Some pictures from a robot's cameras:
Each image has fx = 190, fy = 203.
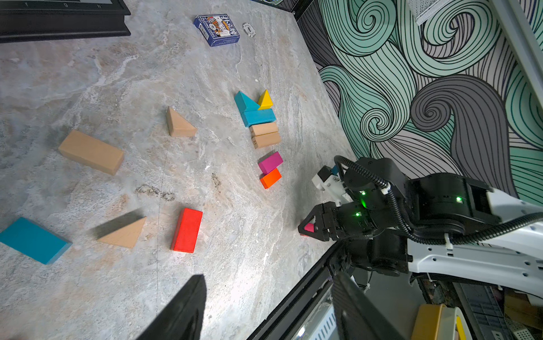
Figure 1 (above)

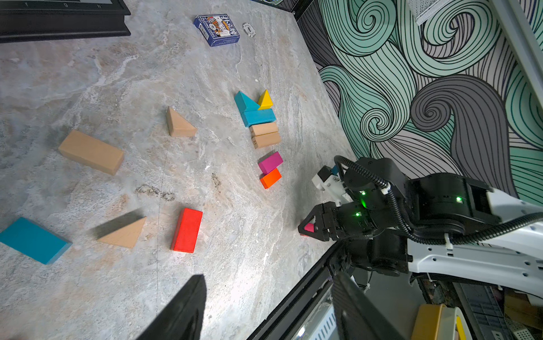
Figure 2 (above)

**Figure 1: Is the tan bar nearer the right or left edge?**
Left.

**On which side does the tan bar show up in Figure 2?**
Left.

